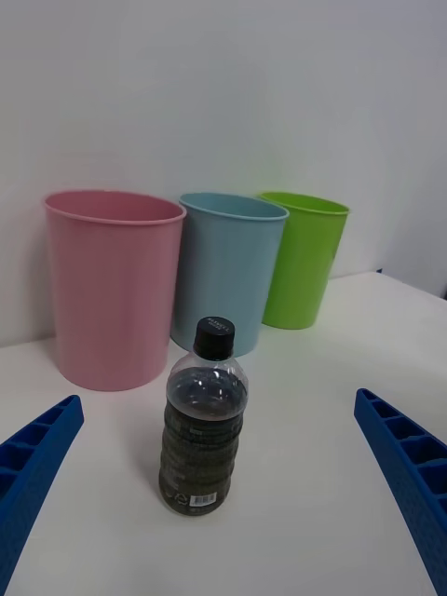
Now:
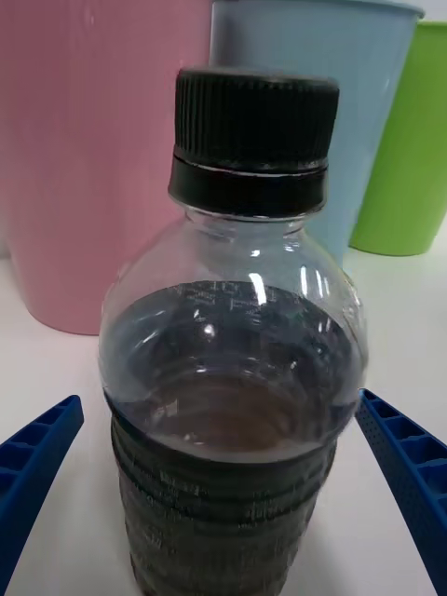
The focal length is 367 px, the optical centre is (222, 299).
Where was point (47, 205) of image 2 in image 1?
[97, 319]
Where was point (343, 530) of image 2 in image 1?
[251, 475]
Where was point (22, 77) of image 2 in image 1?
[97, 265]
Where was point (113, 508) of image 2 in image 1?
[143, 474]
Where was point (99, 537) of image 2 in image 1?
[139, 486]
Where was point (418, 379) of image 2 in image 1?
[295, 406]
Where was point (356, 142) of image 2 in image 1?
[259, 275]
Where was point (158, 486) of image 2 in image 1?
[187, 433]
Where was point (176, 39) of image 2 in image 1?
[168, 243]
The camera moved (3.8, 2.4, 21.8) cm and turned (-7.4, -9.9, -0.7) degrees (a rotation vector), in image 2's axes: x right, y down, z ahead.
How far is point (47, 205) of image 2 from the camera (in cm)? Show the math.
Match in image 1: (97, 319)
Lens distortion: small
Corrected for the turn = (97, 319) rotated by (7.4, 9.9, 0.7) degrees = (164, 270)
Parallax in x = 164 − 47 = 117 px
Pixels from centre = 164 − 222 = -58 px
Depth = (focal length × move right − pixels from centre × move ahead) / parallax = (367 × 3.8 − (-58) × 21.8) / 117 = (1394.6 − (-1264.4)) / 117 = 2659 / 117 = 22.7 cm
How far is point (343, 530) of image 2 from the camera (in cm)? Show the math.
Match in image 1: (251, 475)
Lens distortion: small
Corrected for the turn = (251, 475) rotated by (7.4, 9.9, 0.7) degrees = (311, 424)
Parallax in y = 424 − 530 = -106 px
Pixels from centre = 424 − 299 = 125 px
Depth = (focal length × move down − pixels from centre × move ahead) / parallax = (367 × 2.4 − 125 × 21.8) / (-106) = (880.8 − 2725) / (-106) = -1844.2 / (-106) = 17.4 cm
